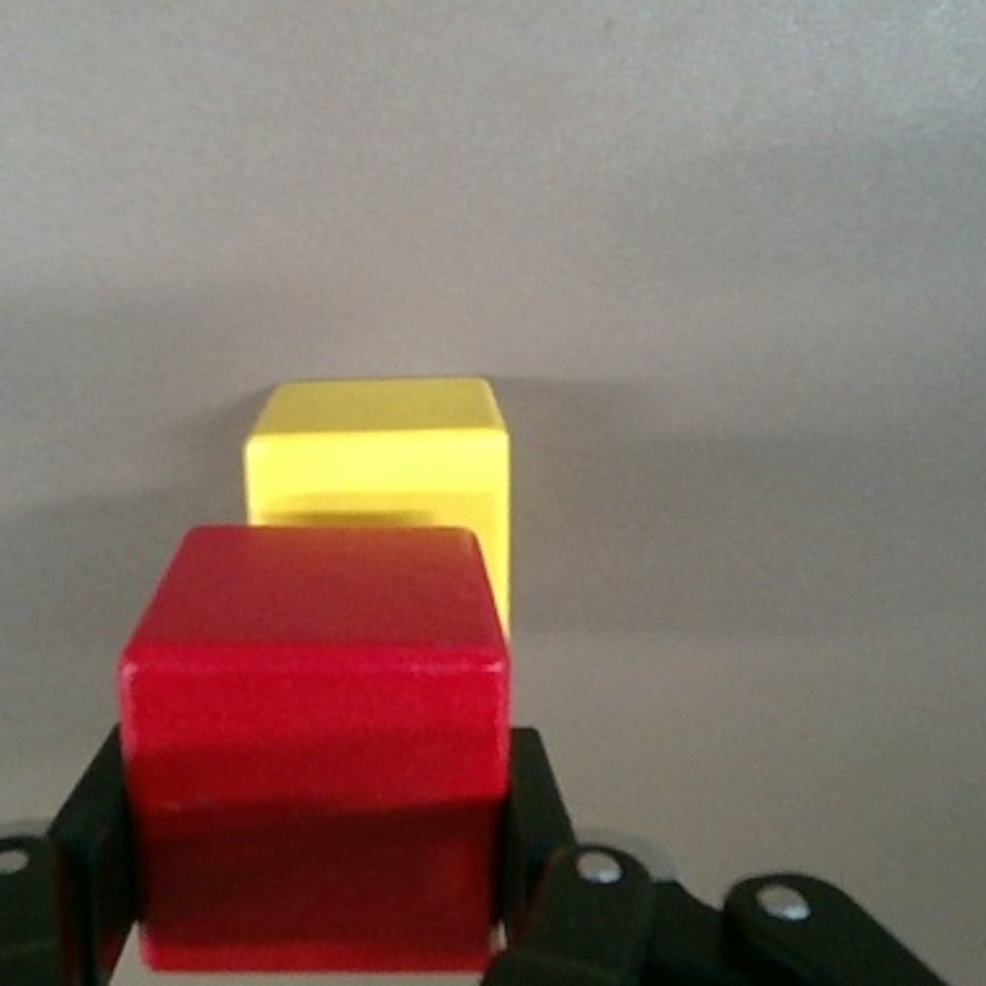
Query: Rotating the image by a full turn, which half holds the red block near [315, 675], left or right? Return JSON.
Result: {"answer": "left"}
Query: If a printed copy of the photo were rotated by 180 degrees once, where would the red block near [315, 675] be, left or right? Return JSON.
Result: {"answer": "right"}
